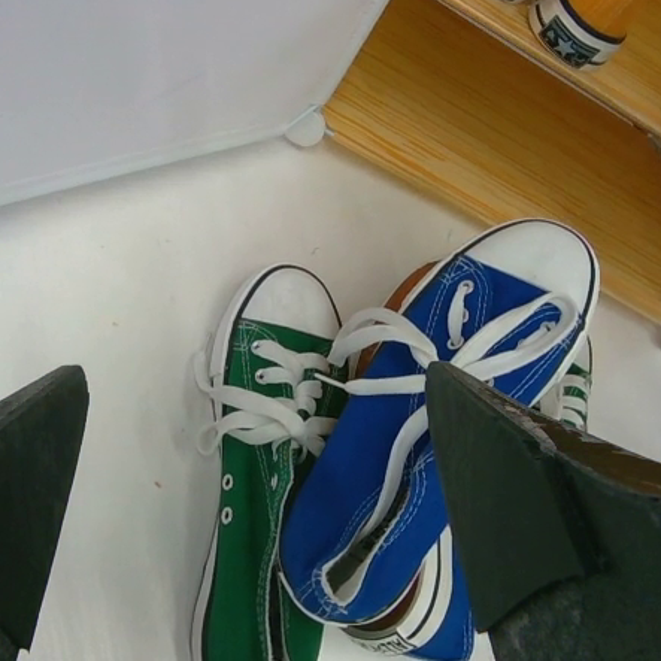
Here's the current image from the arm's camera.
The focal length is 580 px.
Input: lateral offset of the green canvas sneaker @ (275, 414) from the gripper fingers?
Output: 0.9cm right
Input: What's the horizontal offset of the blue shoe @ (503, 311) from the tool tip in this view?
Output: 12.8cm right
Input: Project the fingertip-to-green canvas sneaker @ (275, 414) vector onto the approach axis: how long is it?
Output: 6.5cm
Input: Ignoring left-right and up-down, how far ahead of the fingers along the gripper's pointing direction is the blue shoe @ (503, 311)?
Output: 10.7cm
